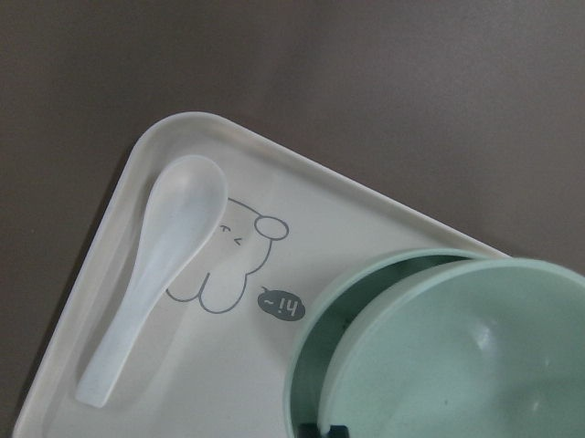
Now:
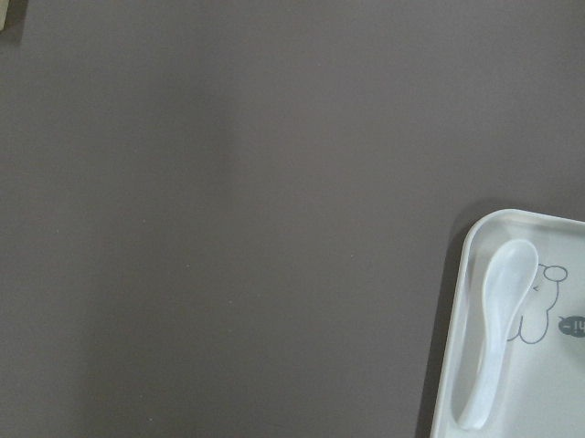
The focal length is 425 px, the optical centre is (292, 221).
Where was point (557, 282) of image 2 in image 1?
[270, 240]
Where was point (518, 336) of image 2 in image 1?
[197, 298]
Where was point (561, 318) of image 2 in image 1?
[264, 290]
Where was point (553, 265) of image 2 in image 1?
[270, 216]
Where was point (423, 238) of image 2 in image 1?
[87, 125]
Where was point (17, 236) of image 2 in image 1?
out of view
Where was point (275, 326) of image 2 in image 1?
out of view
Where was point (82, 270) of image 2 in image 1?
out of view
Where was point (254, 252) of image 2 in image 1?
out of view
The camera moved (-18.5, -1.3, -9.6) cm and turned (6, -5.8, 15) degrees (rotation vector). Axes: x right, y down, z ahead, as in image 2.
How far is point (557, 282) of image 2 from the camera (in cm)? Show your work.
Same point in image 1: (270, 240)
Lens distortion: small
Without the rotation = (270, 240) rotated by (-6, 5.8, -15) degrees = (324, 284)
Parallax in x = 324 - 557 = -233 px
Pixels from centre = 324 - 292 = 32 px
Depth = (focal length * move right - pixels from centre * move ahead) / parallax = (425 * (-18.5) - 32 * (-9.6)) / (-233) = (-7862.5 - (-307.2)) / (-233) = -7555.3 / (-233) = 32.4 cm
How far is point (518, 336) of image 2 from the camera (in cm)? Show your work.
Same point in image 1: (197, 298)
Lens distortion: small
Without the rotation = (197, 298) rotated by (-6, 5.8, -15) degrees = (268, 360)
Parallax in x = 268 - 518 = -250 px
Pixels from centre = 268 - 292 = -24 px
Depth = (focal length * move right - pixels from centre * move ahead) / parallax = (425 * (-18.5) - (-24) * (-9.6)) / (-250) = (-7862.5 - 230.4) / (-250) = -8092.9 / (-250) = 32.4 cm
